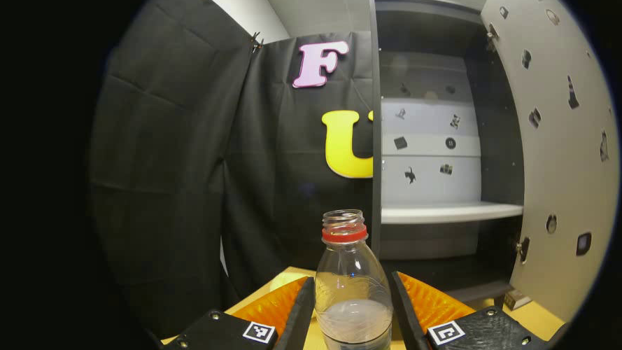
closer to camera (the spot at [290, 22] vs the spot at [442, 253])	The spot at [442, 253]
the spot at [498, 180]/the spot at [417, 236] farther from lens	The spot at [417, 236]
depth of the spot at [179, 270]	33.6 in
closer to viewer the spot at [174, 108] vs the spot at [327, 12]	The spot at [174, 108]
measured distance the spot at [417, 236] to the spot at [179, 270]	42.4 in
